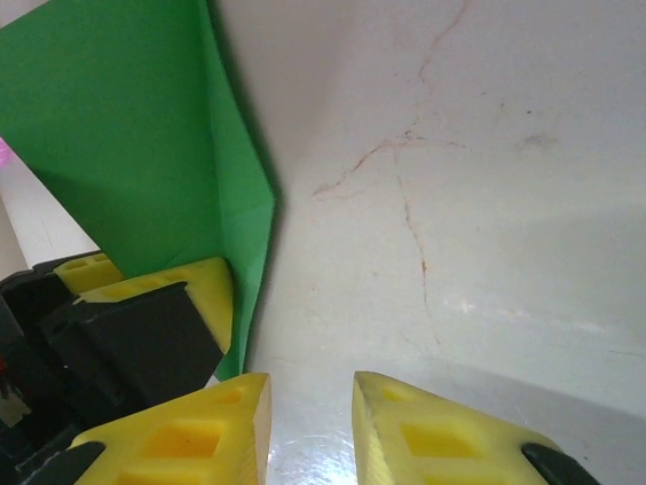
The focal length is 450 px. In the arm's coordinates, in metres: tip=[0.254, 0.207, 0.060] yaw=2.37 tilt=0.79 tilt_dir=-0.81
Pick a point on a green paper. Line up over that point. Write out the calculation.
Green paper: pixel (115, 109)
Spot straight below the gripper: (439, 302)
Error right in the picture ≈ -0.113 m
Error up in the picture ≈ 0.043 m
Picture right, in the arm's axes = (cos(yaw), sin(yaw)) = (cos(2.37), sin(2.37)) = (-0.717, 0.697)
Picture up, in the arm's axes = (-sin(yaw), cos(yaw)) = (-0.697, -0.717)
Move = error right · picture right + error up · picture up = -0.113 · (-0.717, 0.697) + 0.043 · (-0.697, -0.717) = (0.051, -0.110) m
Goal = tip + move = (0.254, 0.207) + (0.051, -0.110) = (0.305, 0.097) m
Distance to move = √(0.051² + (-0.110)²) = 0.121 m
Lined up before the move (within 0.02 m)? 0.121 ≥ 0.02, so no
